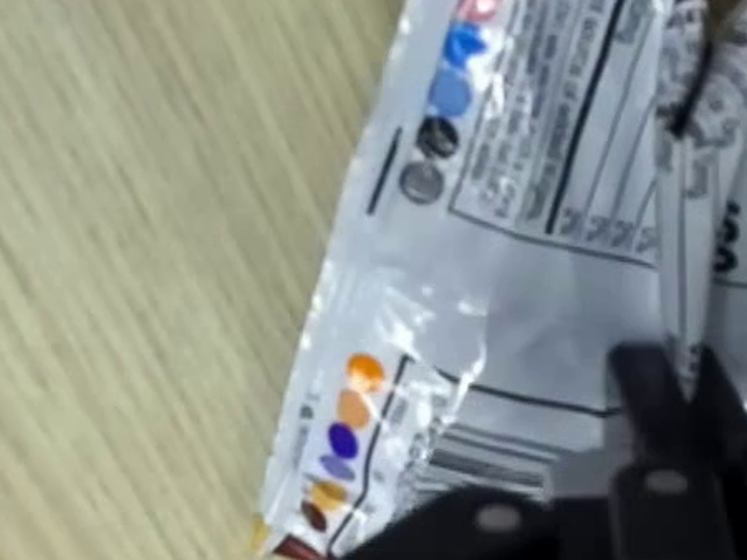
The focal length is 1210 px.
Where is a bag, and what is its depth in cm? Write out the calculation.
Pixel: (519, 320)
Edges: (359, 149), (657, 235)
Span in the image = √((657 − 359)² + (235 − 149)²) = 310 px
Actual span ≈ 4.3 cm
Distance from the camera = focal length × actual span / span in the image = 1210 × 4.3 / 310 = 16.8 cm
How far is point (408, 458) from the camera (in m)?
0.181
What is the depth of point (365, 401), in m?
0.180
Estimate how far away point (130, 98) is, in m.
0.179
